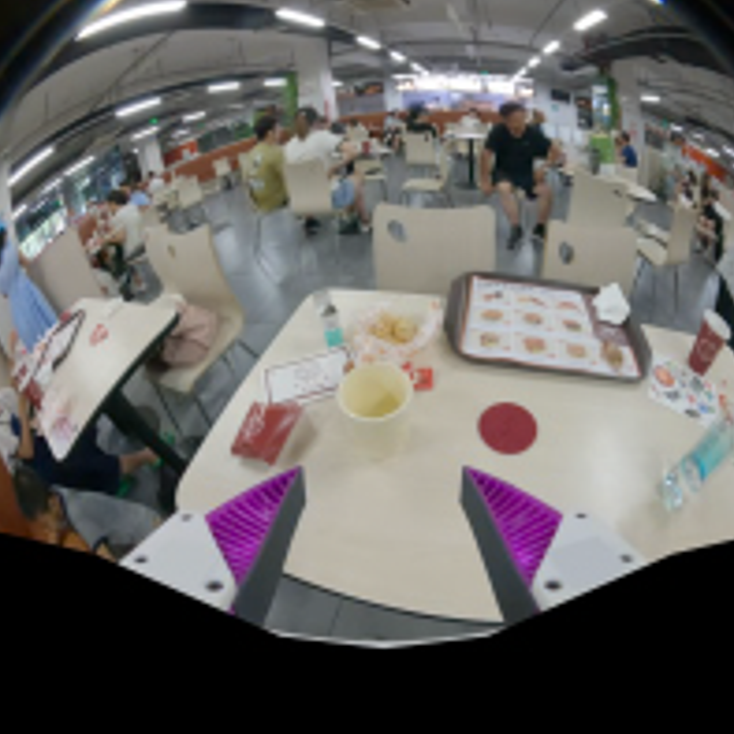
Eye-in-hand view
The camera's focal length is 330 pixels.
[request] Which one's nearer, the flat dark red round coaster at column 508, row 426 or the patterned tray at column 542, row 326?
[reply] Should be the flat dark red round coaster.
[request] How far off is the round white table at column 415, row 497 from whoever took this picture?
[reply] Its depth is about 38.7 cm.
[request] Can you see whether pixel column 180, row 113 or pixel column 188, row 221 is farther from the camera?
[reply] The farther one is pixel column 180, row 113.
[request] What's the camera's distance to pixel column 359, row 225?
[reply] 268.9 cm.
